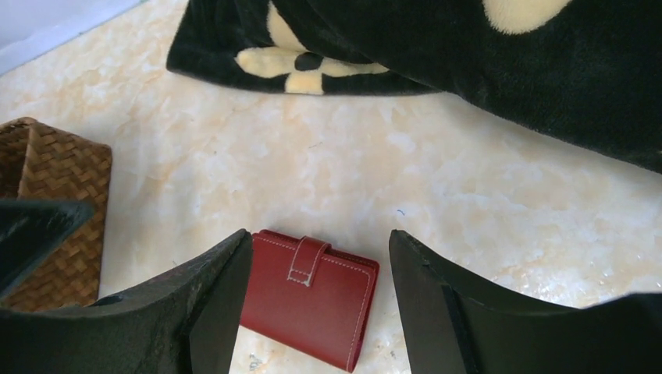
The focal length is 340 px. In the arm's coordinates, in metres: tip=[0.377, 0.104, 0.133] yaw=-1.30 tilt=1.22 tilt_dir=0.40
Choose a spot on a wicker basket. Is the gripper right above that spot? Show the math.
Wicker basket: pixel (54, 164)
Spot straight below the gripper: (373, 261)
Error right in the image ≈ -0.290 m
Error up in the image ≈ 0.095 m
Image right, in the arm's axes = (cos(yaw), sin(yaw)) = (cos(-1.30), sin(-1.30)) = (0.267, -0.964)
Image up, in the arm's axes = (-sin(yaw), cos(yaw)) = (0.964, 0.267)
Move = error right × image right + error up × image up = -0.290 × (0.267, -0.964) + 0.095 × (0.964, 0.267) = (0.014, 0.305) m
Target = tip + move = (0.377, 0.104) + (0.014, 0.305) = (0.391, 0.409) m
Distance to move = √(0.014² + 0.305²) = 0.305 m
Lined up (within 0.02 m)? 0.305 ≥ 0.02, so no
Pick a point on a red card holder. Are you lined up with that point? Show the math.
Red card holder: pixel (311, 280)
Spot straight below the gripper: (373, 261)
Error right in the image ≈ -0.044 m
Error up in the image ≈ -0.014 m
Image right, in the arm's axes = (cos(yaw), sin(yaw)) = (cos(-1.30), sin(-1.30)) = (0.267, -0.964)
Image up, in the arm's axes = (-sin(yaw), cos(yaw)) = (0.964, 0.267)
Move = error right × image right + error up × image up = -0.044 × (0.267, -0.964) + (-0.014) × (0.964, 0.267) = (-0.025, 0.039) m
Target = tip + move = (0.377, 0.104) + (-0.025, 0.039) = (0.352, 0.143) m
Distance to move = √((-0.025)² + 0.039²) = 0.046 m
Lined up (within 0.02 m)? 0.046 ≥ 0.02, so no
